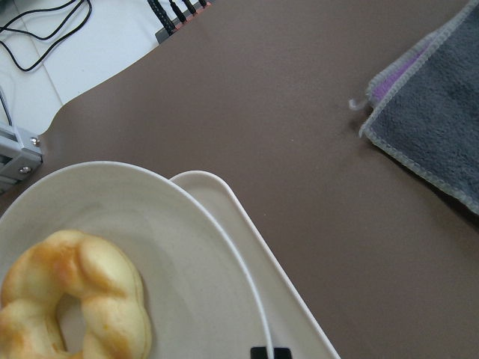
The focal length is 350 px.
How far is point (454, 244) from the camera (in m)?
0.207
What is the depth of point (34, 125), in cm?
46.1
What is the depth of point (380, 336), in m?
0.206
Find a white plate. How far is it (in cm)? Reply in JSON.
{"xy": [205, 310], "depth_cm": 18.5}
